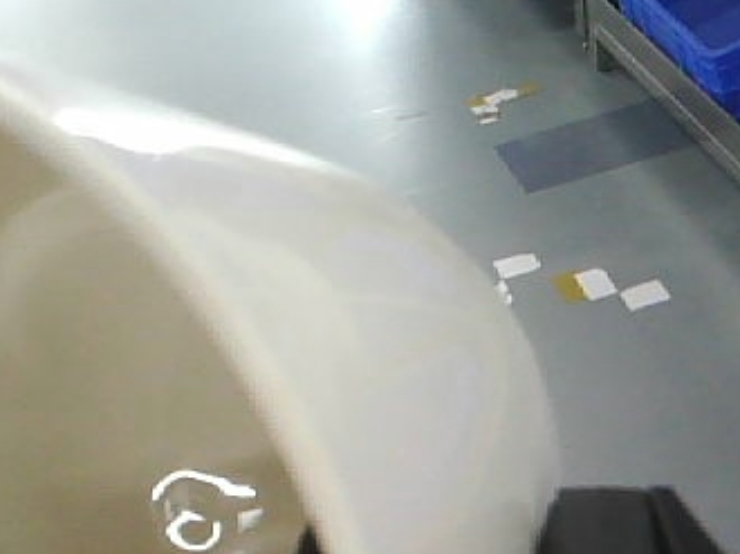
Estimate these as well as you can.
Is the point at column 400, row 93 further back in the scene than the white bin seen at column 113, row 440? yes
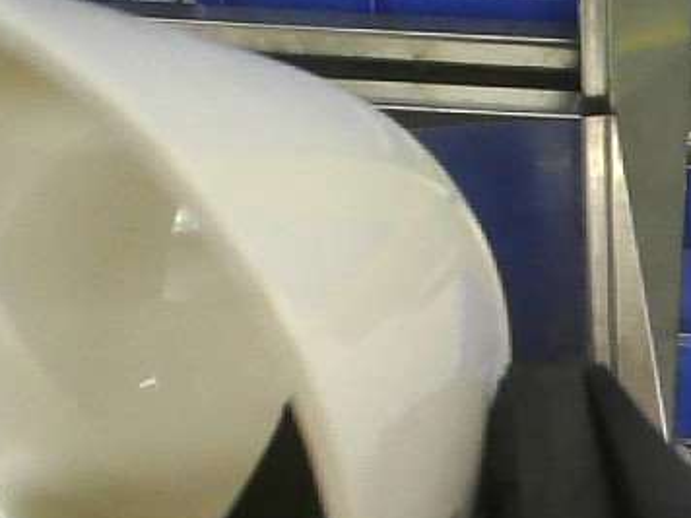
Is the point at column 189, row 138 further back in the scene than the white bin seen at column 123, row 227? no
